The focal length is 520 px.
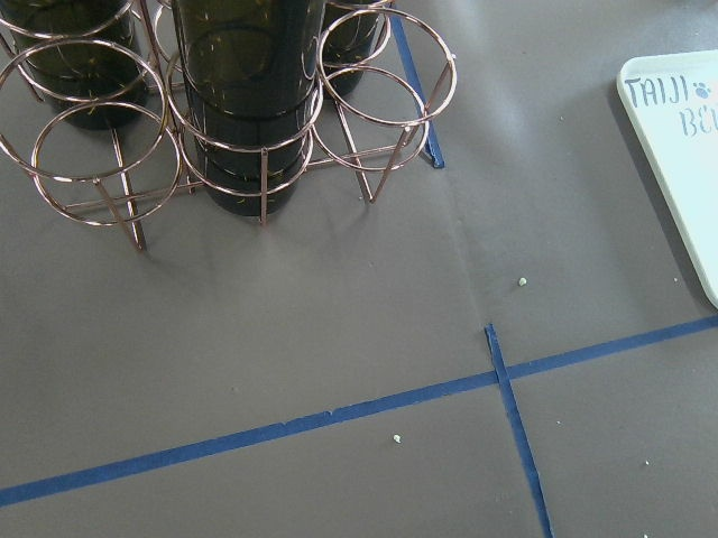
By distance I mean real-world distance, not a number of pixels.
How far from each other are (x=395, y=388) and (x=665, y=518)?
0.228 metres

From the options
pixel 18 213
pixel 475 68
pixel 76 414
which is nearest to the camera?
pixel 76 414

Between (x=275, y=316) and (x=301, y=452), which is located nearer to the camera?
(x=301, y=452)

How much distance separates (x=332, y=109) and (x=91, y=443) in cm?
30.4

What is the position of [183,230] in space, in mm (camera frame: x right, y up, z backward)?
(-128, 30, -380)

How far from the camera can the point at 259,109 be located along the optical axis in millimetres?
278

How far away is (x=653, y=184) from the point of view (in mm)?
480

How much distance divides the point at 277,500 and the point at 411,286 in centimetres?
17.8

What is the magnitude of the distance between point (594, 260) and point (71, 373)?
407 millimetres

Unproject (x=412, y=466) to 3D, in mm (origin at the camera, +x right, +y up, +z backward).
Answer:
(37, -136, -363)

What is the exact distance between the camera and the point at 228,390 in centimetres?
35.4

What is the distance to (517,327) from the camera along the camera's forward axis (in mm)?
410

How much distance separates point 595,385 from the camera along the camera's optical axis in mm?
409

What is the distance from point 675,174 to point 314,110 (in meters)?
0.372

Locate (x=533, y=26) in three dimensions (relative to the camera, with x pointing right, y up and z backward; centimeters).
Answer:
(16.9, 24.0, -50.7)

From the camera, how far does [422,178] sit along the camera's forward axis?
0.432 meters

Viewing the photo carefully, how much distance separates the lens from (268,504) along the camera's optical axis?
0.338m

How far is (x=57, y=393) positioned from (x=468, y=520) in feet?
0.936

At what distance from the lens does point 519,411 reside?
39.1 cm

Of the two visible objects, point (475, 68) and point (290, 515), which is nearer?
point (290, 515)

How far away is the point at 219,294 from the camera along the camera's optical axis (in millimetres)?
372

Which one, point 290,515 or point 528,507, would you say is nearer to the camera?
point 290,515

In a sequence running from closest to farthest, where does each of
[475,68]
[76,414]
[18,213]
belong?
[76,414], [18,213], [475,68]
